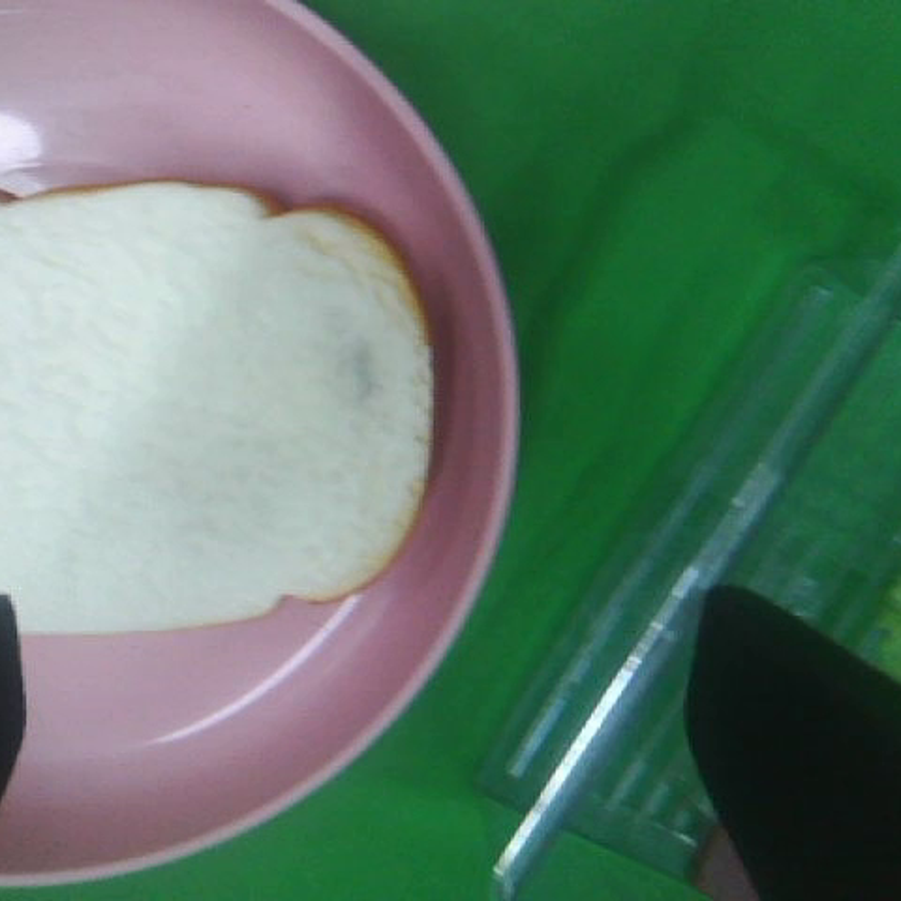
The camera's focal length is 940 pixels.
Query: Up or down, and how much, to bring the fingers in line with the round pink plate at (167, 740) in the wrist camera picture?
[1] up 3.4 in
[2] down 3.4 in
Result: 2
Query: Is the gripper's aim off the bread slice by no more than 0.8 in?
[1] No
[2] Yes
Result: 1
Query: how far forward along the tool axis is the bread slice relative to the finger tips
[1] 3.5 in
[2] 7.2 in
Result: 1
Query: left or right to line up w/ the round pink plate?
[1] right
[2] left
Result: 2
Query: What's the z-distance of the round pink plate from the camera?
[1] 17.6 in
[2] 9.3 in
[3] 33.3 in
[4] 4.9 in
Result: 2
